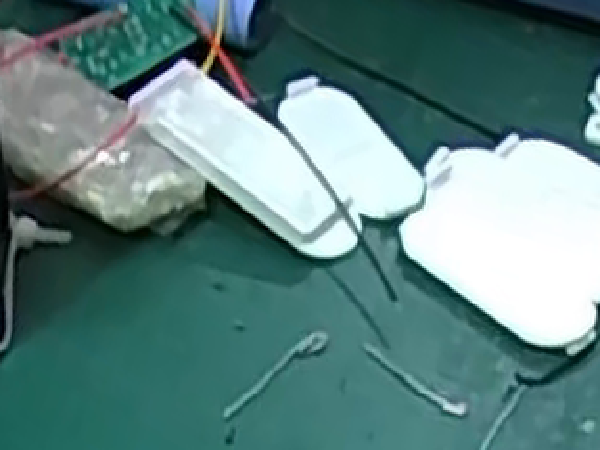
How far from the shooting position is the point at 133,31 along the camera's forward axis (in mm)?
369

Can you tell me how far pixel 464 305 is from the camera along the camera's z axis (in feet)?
1.05

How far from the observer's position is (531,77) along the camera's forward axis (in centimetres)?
38.2

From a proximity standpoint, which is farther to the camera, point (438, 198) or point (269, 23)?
point (269, 23)

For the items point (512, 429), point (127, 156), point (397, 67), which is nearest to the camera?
point (512, 429)

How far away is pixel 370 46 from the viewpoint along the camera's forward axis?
1.277 feet

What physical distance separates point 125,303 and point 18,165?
4.4cm

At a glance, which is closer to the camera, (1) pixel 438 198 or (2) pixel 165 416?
(2) pixel 165 416

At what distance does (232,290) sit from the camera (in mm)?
324

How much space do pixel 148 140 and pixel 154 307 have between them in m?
0.04

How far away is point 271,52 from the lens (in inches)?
15.09

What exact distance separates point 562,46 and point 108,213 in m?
0.14

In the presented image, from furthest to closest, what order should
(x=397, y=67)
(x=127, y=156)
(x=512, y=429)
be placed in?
(x=397, y=67)
(x=127, y=156)
(x=512, y=429)

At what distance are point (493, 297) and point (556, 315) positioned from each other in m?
0.01

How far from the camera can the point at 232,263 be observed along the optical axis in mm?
331

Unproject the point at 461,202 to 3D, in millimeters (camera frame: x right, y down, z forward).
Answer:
(37, -5, 339)

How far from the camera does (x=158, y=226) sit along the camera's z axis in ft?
1.08

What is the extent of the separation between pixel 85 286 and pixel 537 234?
3.95 inches

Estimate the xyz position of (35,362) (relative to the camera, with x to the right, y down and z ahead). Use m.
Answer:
(-0.054, 0.028, 0.306)

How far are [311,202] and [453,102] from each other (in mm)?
60

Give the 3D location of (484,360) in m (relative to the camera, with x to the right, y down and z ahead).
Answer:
(0.038, 0.028, 0.310)

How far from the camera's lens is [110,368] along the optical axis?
0.31 m
